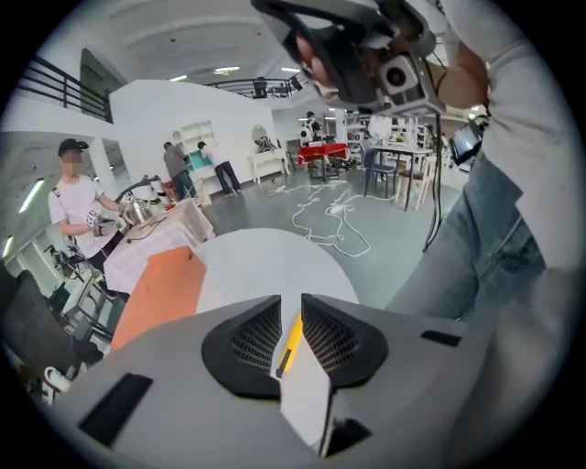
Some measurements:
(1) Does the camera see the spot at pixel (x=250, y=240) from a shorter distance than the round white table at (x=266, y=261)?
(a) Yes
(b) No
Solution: (b) No
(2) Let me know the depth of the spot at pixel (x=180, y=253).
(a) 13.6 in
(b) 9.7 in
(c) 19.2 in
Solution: (b) 9.7 in
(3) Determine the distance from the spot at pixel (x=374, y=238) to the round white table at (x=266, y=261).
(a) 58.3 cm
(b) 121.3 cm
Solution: (b) 121.3 cm
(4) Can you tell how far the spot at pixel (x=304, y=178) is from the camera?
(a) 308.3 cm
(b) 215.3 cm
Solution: (a) 308.3 cm
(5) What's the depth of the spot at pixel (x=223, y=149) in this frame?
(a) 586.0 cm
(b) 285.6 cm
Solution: (b) 285.6 cm
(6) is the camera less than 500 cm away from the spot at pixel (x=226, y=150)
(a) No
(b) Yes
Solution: (b) Yes
